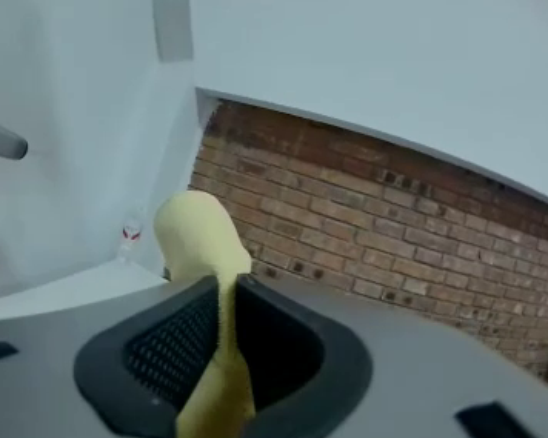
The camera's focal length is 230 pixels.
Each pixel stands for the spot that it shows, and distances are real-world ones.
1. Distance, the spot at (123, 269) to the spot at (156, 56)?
About 73.7 centimeters.
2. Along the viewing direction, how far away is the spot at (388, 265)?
About 86.9 centimeters.
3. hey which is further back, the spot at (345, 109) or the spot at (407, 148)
The spot at (407, 148).
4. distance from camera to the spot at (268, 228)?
About 87.7 centimeters.
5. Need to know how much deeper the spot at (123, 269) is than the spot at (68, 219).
About 14.6 centimeters.
